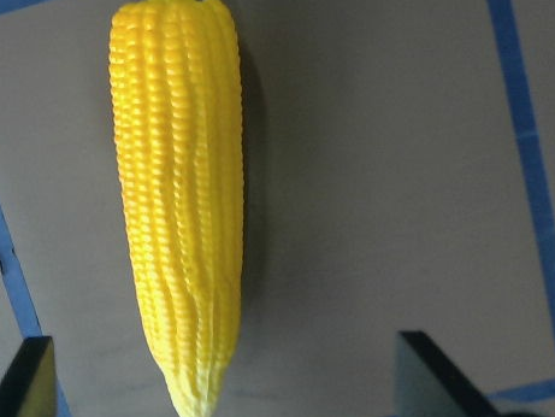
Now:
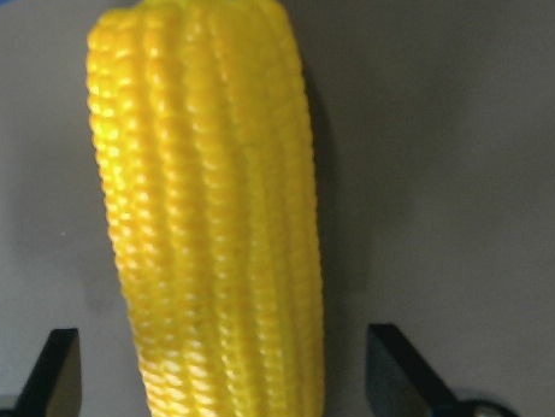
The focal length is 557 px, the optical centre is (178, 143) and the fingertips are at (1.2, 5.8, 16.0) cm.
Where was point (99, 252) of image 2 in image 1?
[105, 165]
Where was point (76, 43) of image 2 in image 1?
[103, 25]
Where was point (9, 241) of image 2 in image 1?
[47, 153]
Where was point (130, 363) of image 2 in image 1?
[121, 245]
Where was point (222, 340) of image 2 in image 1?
[175, 201]
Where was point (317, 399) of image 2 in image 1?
[235, 255]
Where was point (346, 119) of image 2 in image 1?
[273, 91]
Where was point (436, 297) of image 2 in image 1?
[329, 216]
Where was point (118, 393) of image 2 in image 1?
[112, 267]
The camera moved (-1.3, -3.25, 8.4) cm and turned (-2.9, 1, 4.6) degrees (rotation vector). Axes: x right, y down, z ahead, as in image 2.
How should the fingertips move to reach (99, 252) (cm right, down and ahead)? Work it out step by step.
Match in image 1: (105, 165)
Lens distortion: small
With the camera's turn undone = (105, 165) rotated by (2.9, -1, -4.6) degrees = (96, 143)
Shift in y = 143 - 252 = -109 px
Pixels from centre = 143 - 143 = 0 px
Depth = (focal length × move down - pixels from centre × move ahead) / shift = (557 × (-3.25) - 0 × 8.4) / (-109) = (-1810.25 - 0) / (-109) = -1810.25 / (-109) = 16.6 cm
Right of the camera = (x - centre x) × depth / focal length = (99 - 178) × 16.6 / 557 = -2.4 cm
Down from the camera = (y - centre y) × depth / focal length = (252 - 143) × 16.6 / 557 = 3.2 cm
Offset = (right, down, depth) - fingertips = (-2.4, 3.2, 16.6) - (1.2, 5.8, 16.0) = (-3.6, -2.6, 0.6) cm
Would closing now pinch that exact spot? no
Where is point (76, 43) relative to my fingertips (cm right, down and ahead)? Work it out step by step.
Match in image 1: (103, 25)
Lens distortion: small
With the camera's turn undone = (103, 25) rotated by (2.9, -1, -4.6) degrees = (82, 2)
Shift in y = 2 - 43 = -41 px
Pixels from centre = 2 - 143 = -141 px
Depth = (focal length × move down - pixels from centre × move ahead) / shift = (557 × (-3.25) - (-141) × 8.4) / (-41) = (-1810.25 - (-1184.4)) / (-41) = -625.85 / (-41) = 15.3 cm
Right of the camera = (x - centre x) × depth / focal length = (76 - 178) × 15.3 / 557 = -2.8 cm
Down from the camera = (y - centre y) × depth / focal length = (43 - 143) × 15.3 / 557 = -2.7 cm
Offset = (right, down, depth) - fingertips = (-2.8, -2.7, 15.3) - (1.2, 5.8, 16.0) = (-4.0, -8.5, -0.7) cm
Would closing now pinch that exact spot? no
